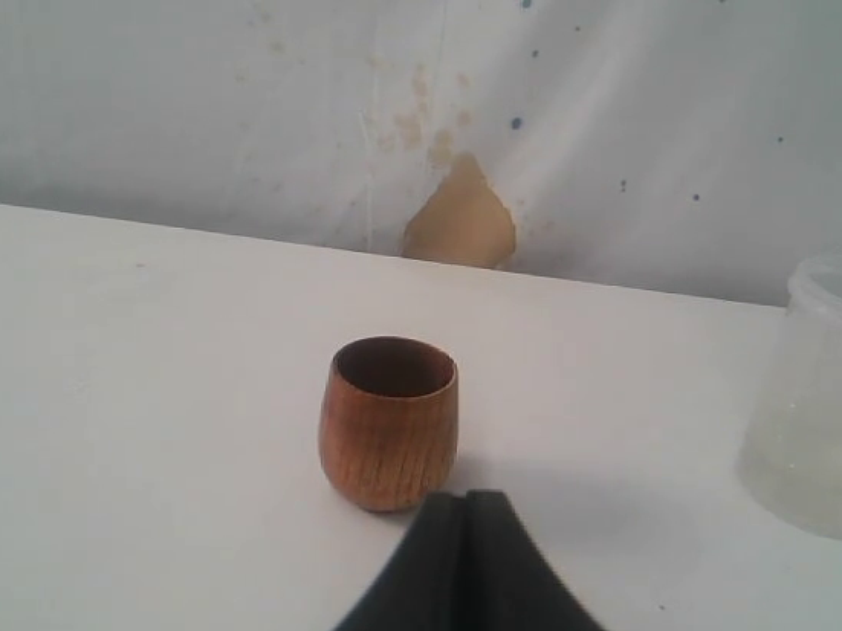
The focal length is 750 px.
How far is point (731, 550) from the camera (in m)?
0.393
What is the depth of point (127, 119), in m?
0.688
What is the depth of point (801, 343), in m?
0.384
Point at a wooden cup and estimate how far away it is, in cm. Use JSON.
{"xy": [387, 434], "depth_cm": 34.8}
